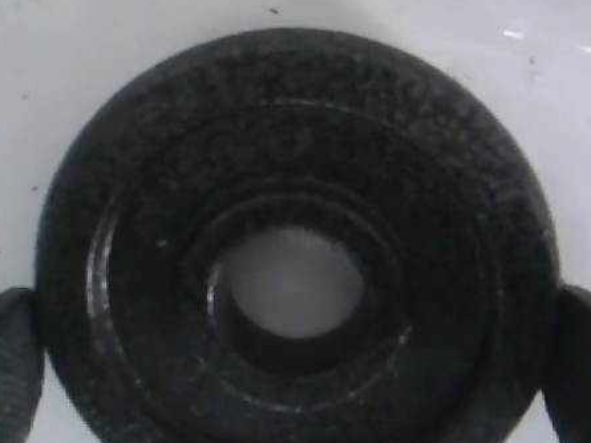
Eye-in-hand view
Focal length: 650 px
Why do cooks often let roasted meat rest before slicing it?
Resting helps the meat keep more of its juices when it is cut.

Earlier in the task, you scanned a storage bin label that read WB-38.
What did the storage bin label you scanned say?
WB-38

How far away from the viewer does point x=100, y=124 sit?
10.2 cm

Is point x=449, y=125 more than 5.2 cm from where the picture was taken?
yep

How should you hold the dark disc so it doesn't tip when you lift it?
Grip opposite edges firmly and keep it level.

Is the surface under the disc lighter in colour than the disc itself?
Yes, the surface is much lighter than the disc.

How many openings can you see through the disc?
There is one opening, in its middle.

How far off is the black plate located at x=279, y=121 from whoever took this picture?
10.0 cm

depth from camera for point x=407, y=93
9.7 cm

